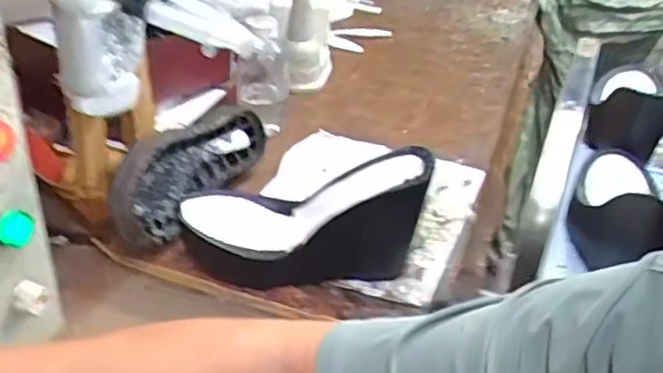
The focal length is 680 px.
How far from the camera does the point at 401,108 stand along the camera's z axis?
100.2cm

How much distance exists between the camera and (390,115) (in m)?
0.984

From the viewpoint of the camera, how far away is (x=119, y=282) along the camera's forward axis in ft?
2.214

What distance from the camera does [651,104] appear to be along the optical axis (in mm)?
727

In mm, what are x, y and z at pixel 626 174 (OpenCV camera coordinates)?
(327, -13, 751)

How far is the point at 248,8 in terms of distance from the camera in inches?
46.98

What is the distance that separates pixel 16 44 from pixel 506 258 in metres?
0.632

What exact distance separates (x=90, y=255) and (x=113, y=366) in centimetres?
33.3

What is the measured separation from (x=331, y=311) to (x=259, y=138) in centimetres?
27.3

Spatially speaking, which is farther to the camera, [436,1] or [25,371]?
[436,1]

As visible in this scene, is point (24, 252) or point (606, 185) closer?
point (24, 252)

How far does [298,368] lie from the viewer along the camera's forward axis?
38.7cm

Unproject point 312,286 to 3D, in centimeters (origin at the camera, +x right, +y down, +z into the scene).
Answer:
(-1.9, 9.8, 66.7)

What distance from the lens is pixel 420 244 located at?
0.724 metres

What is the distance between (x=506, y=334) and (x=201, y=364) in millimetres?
180

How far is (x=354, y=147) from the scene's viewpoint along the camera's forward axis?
88.2cm

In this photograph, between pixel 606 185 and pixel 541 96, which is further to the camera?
pixel 541 96

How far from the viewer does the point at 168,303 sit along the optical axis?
2.104 feet

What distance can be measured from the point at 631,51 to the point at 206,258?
1.201 metres

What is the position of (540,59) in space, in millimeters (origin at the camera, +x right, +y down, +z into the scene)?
(415, -252, 1345)

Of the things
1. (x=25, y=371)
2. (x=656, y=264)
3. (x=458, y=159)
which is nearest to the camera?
(x=656, y=264)

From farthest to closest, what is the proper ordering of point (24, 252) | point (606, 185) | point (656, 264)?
point (606, 185) > point (24, 252) > point (656, 264)

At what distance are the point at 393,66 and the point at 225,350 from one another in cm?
75.4
